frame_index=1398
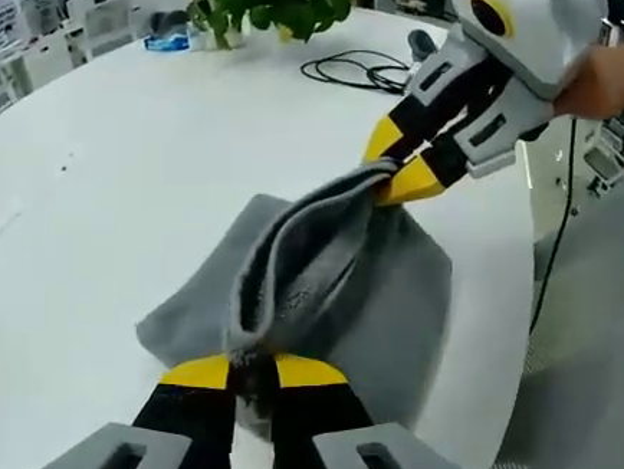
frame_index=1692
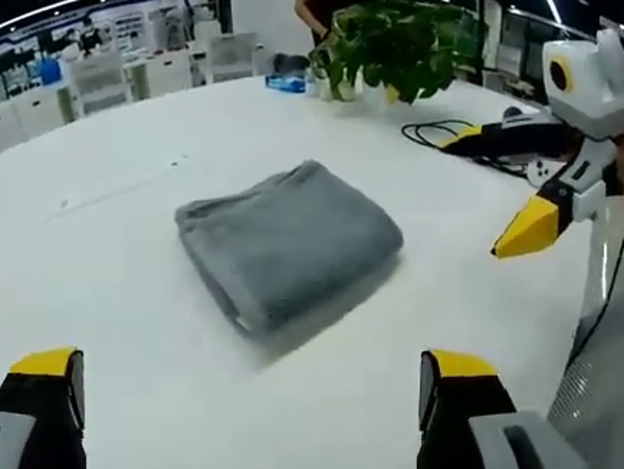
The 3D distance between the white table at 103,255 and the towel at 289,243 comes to 22 centimeters.
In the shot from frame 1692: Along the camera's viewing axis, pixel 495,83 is 256 centimeters out.
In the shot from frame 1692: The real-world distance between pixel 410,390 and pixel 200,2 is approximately 642 centimeters.
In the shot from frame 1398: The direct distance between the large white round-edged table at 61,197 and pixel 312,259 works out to 34 centimeters.
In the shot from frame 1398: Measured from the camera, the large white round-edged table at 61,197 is 29 centimeters away.
